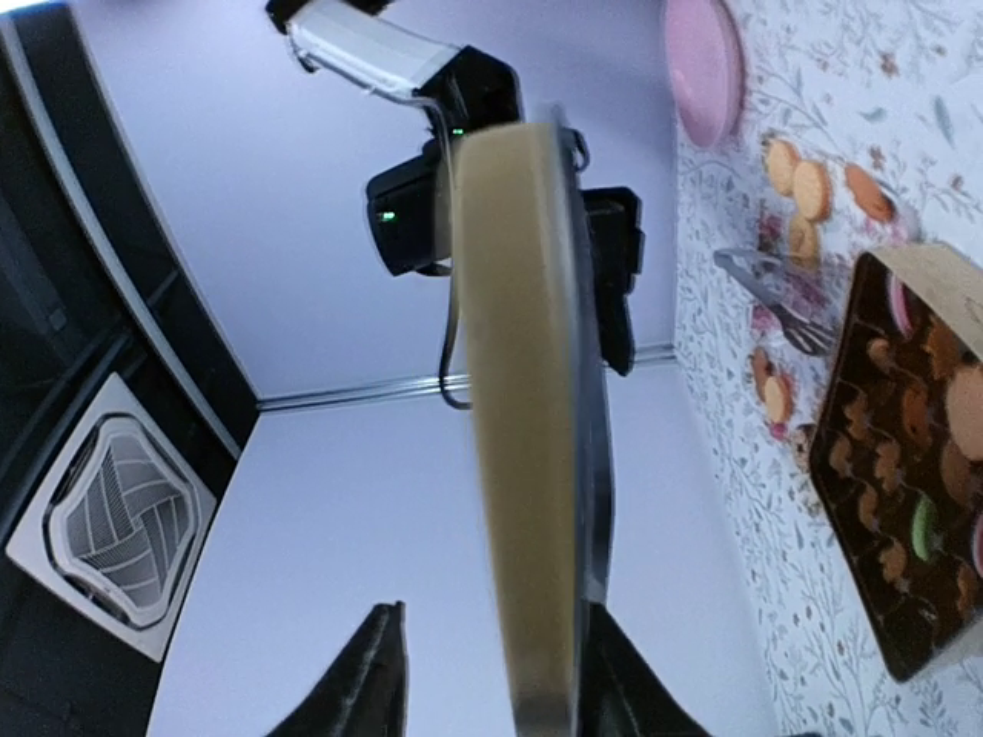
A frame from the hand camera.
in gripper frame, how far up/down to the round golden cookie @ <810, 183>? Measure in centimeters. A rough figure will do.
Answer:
The gripper should go 7 cm up.
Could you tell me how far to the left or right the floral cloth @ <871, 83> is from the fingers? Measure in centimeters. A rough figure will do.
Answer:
Around 24 cm to the right.
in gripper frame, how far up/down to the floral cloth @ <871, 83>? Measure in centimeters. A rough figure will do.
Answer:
Move 14 cm up.
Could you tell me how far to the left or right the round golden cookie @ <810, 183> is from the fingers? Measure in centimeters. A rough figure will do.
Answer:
Around 24 cm to the right.
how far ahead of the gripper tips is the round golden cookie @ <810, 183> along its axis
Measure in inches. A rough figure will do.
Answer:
Still 12 in.
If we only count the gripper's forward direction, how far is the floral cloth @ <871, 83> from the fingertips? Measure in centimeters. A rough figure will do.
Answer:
Around 23 cm to go.
